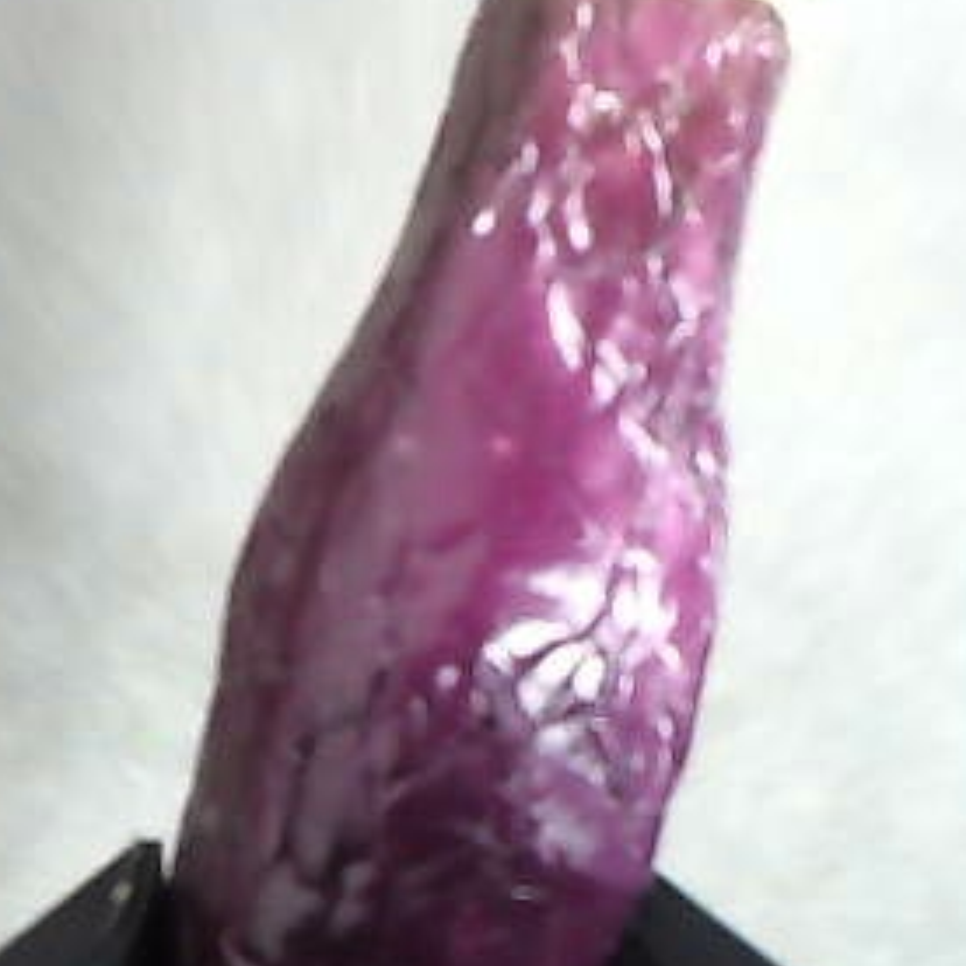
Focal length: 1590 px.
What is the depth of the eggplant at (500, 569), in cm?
10.5
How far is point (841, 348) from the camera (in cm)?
28.0
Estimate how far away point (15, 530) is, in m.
0.251
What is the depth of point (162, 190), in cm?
25.7
